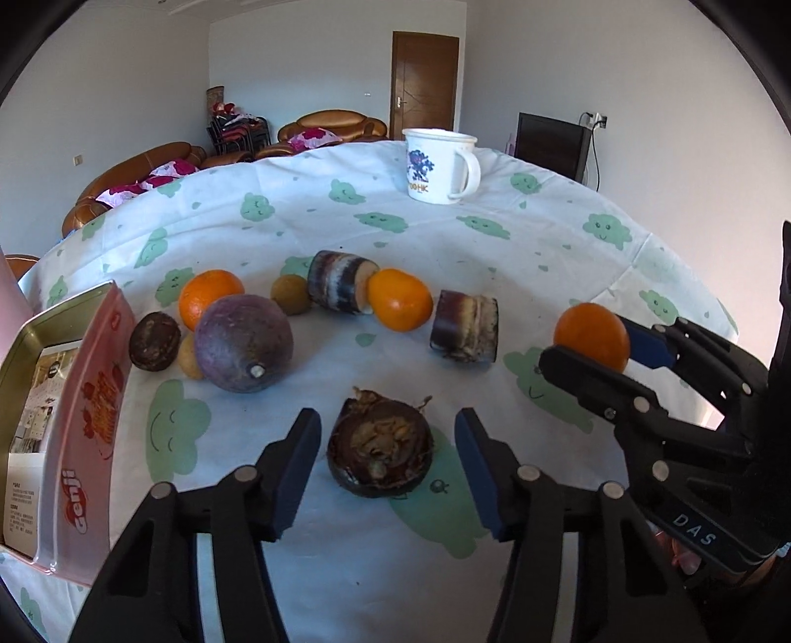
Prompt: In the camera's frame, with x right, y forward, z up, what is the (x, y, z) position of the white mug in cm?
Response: 6.0, 32.4, 21.1

